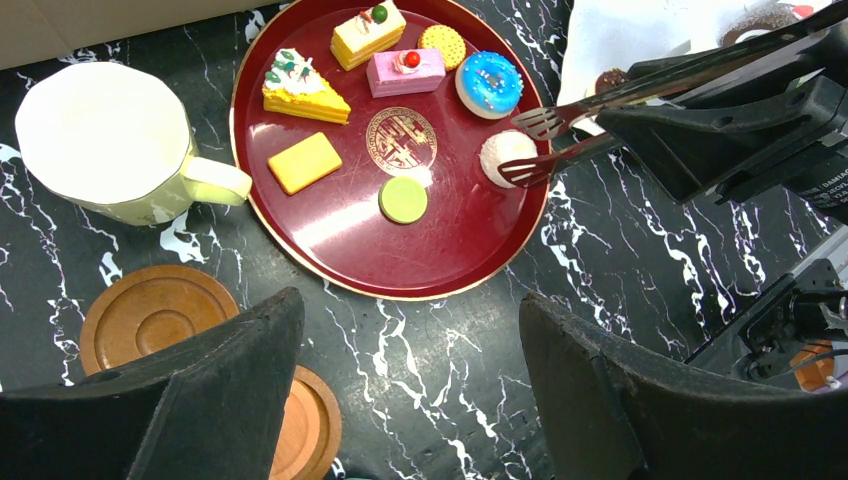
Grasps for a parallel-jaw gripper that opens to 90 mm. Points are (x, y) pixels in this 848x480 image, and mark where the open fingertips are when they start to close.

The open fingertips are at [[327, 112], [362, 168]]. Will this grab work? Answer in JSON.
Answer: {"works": false, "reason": "misses"}

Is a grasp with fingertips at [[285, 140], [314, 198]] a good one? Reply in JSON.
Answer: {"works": true}

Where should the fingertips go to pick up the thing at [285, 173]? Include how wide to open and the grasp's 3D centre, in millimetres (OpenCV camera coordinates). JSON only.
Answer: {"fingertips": [[288, 138], [324, 193]], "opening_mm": 57, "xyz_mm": [-97, -69, 380]}

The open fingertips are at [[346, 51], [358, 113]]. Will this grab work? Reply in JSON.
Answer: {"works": false, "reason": "misses"}

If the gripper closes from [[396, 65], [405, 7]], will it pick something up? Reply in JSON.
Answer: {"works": false, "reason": "finger_hits_object"}

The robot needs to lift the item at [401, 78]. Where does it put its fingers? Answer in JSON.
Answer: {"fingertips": [[397, 46], [411, 105]]}

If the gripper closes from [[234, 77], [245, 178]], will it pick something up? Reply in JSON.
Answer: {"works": false, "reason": "misses"}

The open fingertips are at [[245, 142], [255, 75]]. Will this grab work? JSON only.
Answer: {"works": false, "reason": "slips"}

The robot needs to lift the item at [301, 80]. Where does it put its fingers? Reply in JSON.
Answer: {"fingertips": [[305, 125], [314, 61]]}

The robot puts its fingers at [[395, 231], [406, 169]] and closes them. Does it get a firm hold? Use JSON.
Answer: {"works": true}

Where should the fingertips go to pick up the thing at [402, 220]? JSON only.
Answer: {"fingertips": [[378, 172], [423, 228]]}

